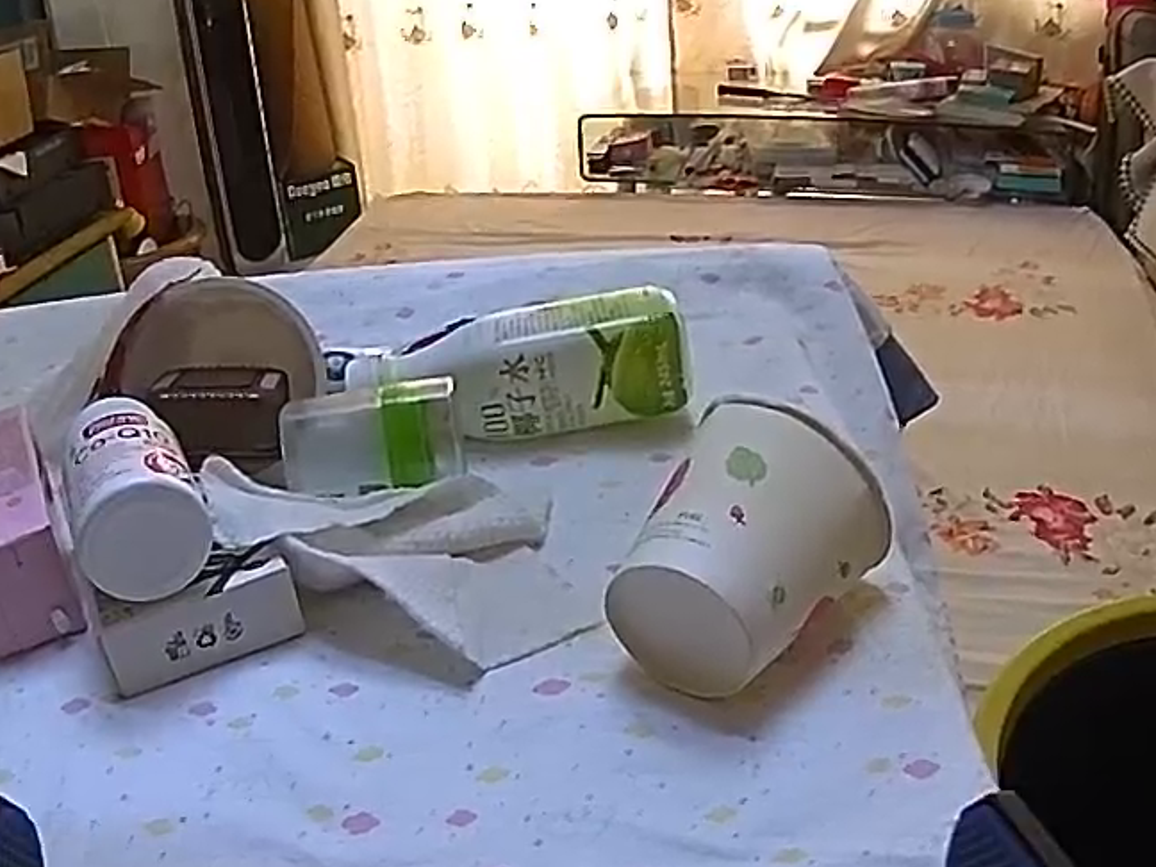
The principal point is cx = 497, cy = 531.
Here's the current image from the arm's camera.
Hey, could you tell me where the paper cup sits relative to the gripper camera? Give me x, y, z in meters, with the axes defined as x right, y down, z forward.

(0.076, 0.015, 0.325)

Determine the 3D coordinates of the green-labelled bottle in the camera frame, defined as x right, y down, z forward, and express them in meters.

(0.032, -0.056, 0.470)

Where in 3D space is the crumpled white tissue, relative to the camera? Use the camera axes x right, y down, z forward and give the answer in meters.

(-0.018, 0.021, 0.399)

